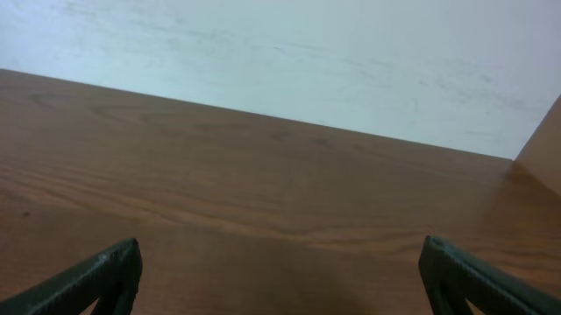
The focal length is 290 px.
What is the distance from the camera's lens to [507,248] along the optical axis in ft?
1.250

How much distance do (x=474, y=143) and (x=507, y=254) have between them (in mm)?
336

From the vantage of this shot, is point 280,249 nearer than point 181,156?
Yes

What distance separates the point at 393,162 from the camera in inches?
21.18

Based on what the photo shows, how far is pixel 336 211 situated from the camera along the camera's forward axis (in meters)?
0.385

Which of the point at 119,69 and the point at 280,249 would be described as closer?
the point at 280,249

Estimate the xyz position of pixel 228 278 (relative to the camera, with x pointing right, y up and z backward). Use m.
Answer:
(-0.048, -0.118, -0.272)

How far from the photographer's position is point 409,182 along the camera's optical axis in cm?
48.5

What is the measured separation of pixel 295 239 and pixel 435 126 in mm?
461

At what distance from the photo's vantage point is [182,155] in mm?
435

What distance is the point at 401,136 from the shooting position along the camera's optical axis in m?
0.631

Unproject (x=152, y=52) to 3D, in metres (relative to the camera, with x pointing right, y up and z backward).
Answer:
(-0.250, 0.207, -0.565)

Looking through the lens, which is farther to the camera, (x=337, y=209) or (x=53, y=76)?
(x=53, y=76)

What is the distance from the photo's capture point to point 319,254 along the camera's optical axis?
317 mm

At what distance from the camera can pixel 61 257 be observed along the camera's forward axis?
260mm

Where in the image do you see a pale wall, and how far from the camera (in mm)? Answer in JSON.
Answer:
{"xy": [289, 61], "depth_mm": 563}

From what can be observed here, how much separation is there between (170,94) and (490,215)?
2.055 feet

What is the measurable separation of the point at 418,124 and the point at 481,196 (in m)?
0.195
